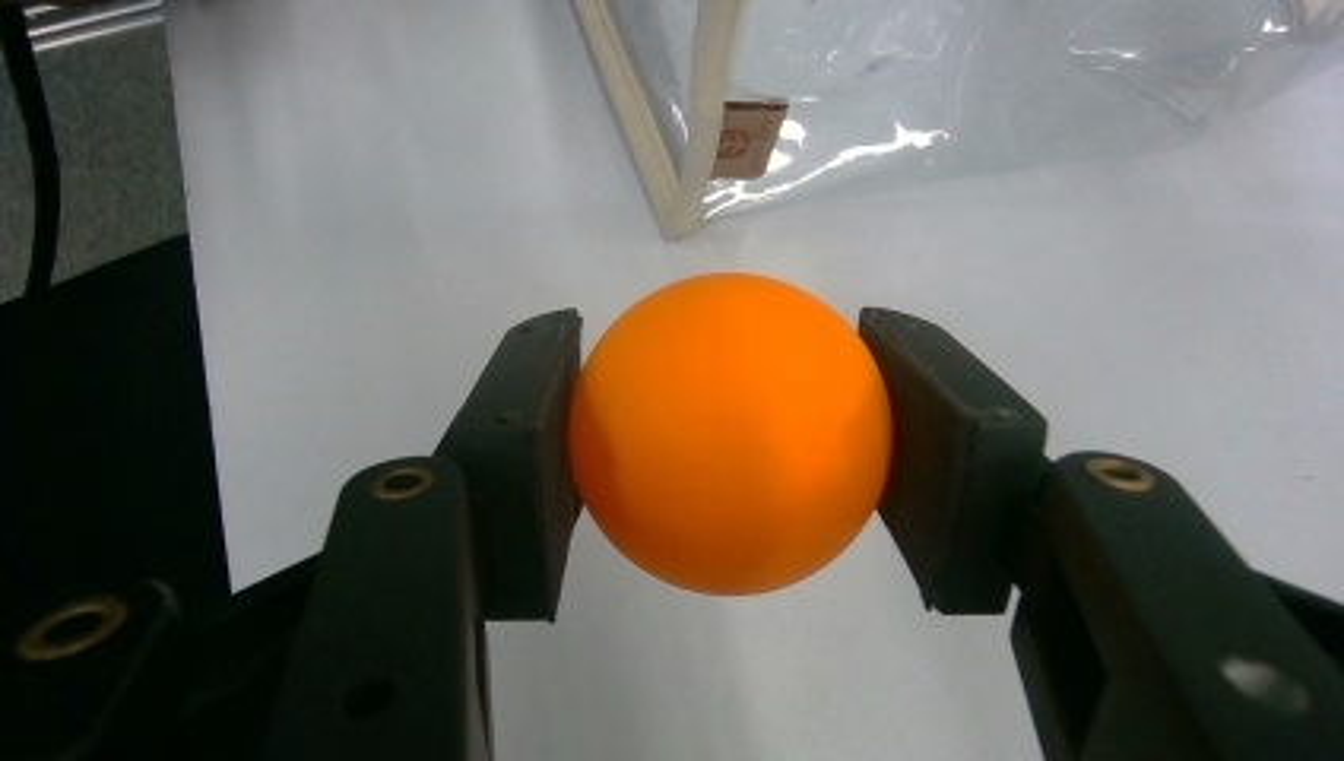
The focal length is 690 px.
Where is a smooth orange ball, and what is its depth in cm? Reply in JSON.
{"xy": [730, 413], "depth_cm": 8.4}
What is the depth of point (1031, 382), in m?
0.217
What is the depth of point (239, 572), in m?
0.215
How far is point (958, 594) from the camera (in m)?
0.084
